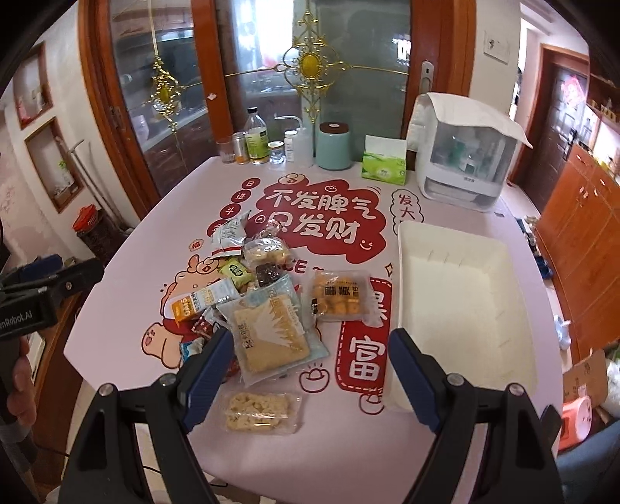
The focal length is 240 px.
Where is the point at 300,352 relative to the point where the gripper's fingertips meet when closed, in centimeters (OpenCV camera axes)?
(-1.7, 8.6, 19.3)

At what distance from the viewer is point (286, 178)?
65.8cm

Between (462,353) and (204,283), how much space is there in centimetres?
48.8

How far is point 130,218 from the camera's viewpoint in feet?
4.067

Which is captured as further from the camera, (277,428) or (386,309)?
(386,309)

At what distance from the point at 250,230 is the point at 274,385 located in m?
0.341

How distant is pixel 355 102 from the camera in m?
0.595

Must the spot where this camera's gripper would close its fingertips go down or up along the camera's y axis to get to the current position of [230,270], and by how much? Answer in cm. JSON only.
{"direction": "up", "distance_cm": 3.0}

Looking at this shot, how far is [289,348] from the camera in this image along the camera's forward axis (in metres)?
0.321

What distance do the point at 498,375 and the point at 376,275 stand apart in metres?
0.301

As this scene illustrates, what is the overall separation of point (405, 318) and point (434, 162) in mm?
395

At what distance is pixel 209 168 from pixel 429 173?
71.5 cm

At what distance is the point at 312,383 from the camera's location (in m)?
0.311

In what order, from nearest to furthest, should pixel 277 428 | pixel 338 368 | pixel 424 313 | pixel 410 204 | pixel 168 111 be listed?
1. pixel 277 428
2. pixel 338 368
3. pixel 424 313
4. pixel 410 204
5. pixel 168 111

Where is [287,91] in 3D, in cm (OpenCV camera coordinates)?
(-7.6, -56.2, 60.3)

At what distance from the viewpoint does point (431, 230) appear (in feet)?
1.273

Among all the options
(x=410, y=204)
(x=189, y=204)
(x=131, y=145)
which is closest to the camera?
(x=410, y=204)

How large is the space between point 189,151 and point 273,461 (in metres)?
1.139

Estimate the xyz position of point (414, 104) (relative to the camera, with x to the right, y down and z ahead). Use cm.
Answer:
(30.7, -48.5, 53.5)

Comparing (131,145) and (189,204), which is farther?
(131,145)

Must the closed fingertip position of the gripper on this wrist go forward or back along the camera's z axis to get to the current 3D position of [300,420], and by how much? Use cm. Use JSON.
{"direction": "forward", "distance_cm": 14.8}

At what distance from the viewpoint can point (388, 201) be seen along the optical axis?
1.881ft

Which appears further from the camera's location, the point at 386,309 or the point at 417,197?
the point at 417,197

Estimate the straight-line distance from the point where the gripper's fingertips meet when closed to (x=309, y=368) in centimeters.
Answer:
22.8

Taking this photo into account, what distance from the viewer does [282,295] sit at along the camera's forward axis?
36.6cm

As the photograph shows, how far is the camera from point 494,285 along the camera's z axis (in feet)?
1.229

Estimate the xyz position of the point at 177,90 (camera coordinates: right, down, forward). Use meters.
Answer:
(-0.535, -0.708, 0.637)
